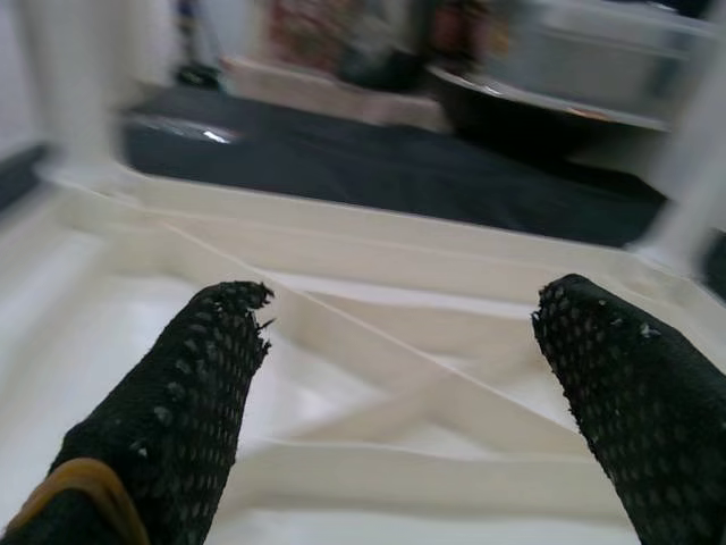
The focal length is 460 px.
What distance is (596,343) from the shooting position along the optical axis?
0.261 feet

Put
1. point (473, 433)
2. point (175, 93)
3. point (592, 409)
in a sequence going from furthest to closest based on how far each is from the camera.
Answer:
point (175, 93)
point (473, 433)
point (592, 409)

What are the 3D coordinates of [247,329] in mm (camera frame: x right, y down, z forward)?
(-23, 12, 90)

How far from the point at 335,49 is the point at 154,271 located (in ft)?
2.510

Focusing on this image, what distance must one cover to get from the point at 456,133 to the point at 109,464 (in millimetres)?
853

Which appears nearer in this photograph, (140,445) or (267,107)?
(140,445)

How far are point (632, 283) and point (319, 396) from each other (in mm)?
268

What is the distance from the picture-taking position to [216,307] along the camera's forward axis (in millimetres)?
82

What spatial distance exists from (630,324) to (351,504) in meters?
0.125

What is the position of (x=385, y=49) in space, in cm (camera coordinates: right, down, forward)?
(4.0, -42.9, 88.0)

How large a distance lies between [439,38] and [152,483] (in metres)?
0.980

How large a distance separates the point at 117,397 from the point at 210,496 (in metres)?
0.021

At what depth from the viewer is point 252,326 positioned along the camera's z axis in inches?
3.62

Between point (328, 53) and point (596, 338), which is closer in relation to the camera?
point (596, 338)

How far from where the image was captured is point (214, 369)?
0.238 feet

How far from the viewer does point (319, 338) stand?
9.30 inches

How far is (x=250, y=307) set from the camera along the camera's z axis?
91mm

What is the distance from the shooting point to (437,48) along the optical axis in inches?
35.42

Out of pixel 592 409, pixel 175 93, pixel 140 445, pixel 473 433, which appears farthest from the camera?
pixel 175 93

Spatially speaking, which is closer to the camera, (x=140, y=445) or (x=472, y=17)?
(x=140, y=445)

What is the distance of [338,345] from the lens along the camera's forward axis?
232 millimetres

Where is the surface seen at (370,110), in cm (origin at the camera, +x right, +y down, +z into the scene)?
(1.1, -29.7, 84.7)

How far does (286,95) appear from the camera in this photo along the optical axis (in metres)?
0.834
